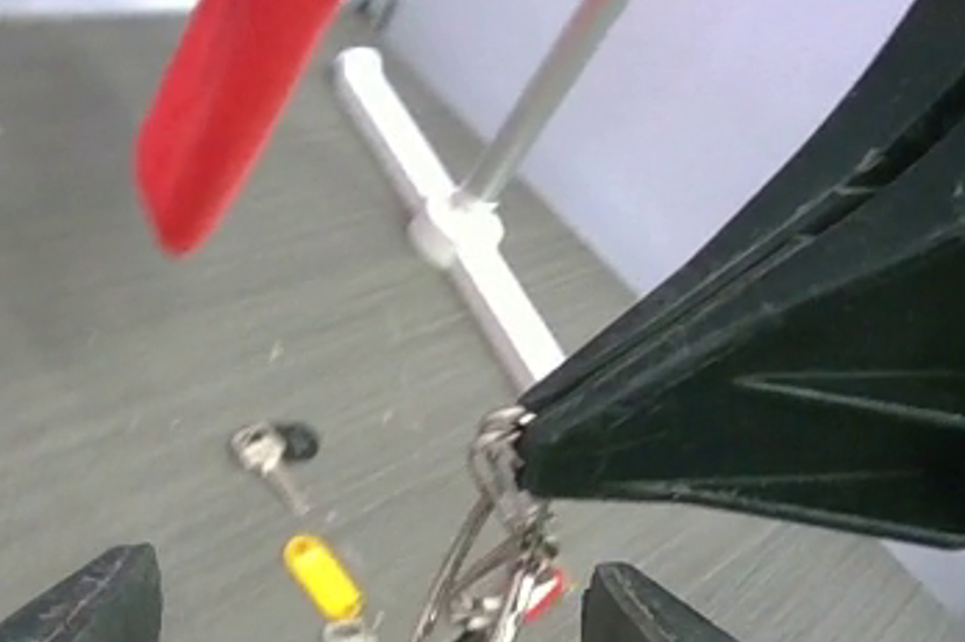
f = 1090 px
| axial distance tip to the yellow-tagged key @ (x=312, y=560) | 21.1cm |
| the yellow-tagged key @ (x=312, y=560) L/R | Left |
